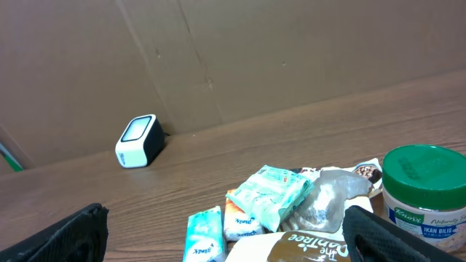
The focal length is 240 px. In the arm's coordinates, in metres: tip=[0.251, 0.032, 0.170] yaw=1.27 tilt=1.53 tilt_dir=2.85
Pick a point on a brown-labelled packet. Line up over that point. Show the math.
Brown-labelled packet: at (306, 246)
Spot straight below the gripper: below the image
Error right in the image ≈ 0.029 m
Error up in the image ≈ 0.062 m
Image right, in the arm's axes = (cos(yaw), sin(yaw)) = (cos(1.27), sin(1.27)) = (0.296, 0.955)
Image up, in the arm's axes = (-sin(yaw), cos(yaw)) = (-0.955, 0.296)
Move = error right × image right + error up × image up = 0.029 × (0.296, 0.955) + 0.062 × (-0.955, 0.296) = (-0.051, 0.046) m
Goal = tip + move = (0.251, 0.032) + (-0.051, 0.046) = (0.200, 0.078) m
Distance to move = √((-0.051)² + 0.046²) = 0.069 m
Lined up before the move (within 0.02 m)? 0.069 ≥ 0.02, so no
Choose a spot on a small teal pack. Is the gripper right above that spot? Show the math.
Small teal pack: at (202, 233)
Spot straight below the gripper: below the image
Error right in the image ≈ -0.089 m
Error up in the image ≈ 0.139 m
Image right, in the arm's axes = (cos(yaw), sin(yaw)) = (cos(1.27), sin(1.27)) = (0.296, 0.955)
Image up, in the arm's axes = (-sin(yaw), cos(yaw)) = (-0.955, 0.296)
Move = error right × image right + error up × image up = -0.089 × (0.296, 0.955) + 0.139 × (-0.955, 0.296) = (-0.159, -0.044) m
Goal = tip + move = (0.251, 0.032) + (-0.159, -0.044) = (0.092, -0.012) m
Distance to move = √((-0.159)² + (-0.044)²) = 0.165 m
Lined up (within 0.02 m)? 0.165 ≥ 0.02, so no
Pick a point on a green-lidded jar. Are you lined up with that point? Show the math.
Green-lidded jar: at (424, 193)
Spot straight below the gripper: below the image
Error right in the image ≈ 0.136 m
Error up in the image ≈ 0.083 m
Image right, in the arm's axes = (cos(yaw), sin(yaw)) = (cos(1.27), sin(1.27)) = (0.296, 0.955)
Image up, in the arm's axes = (-sin(yaw), cos(yaw)) = (-0.955, 0.296)
Move = error right × image right + error up × image up = 0.136 × (0.296, 0.955) + 0.083 × (-0.955, 0.296) = (-0.039, 0.154) m
Goal = tip + move = (0.251, 0.032) + (-0.039, 0.154) = (0.212, 0.186) m
Distance to move = √((-0.039)² + 0.154²) = 0.159 m
Lined up (within 0.02 m)? 0.159 ≥ 0.02, so no
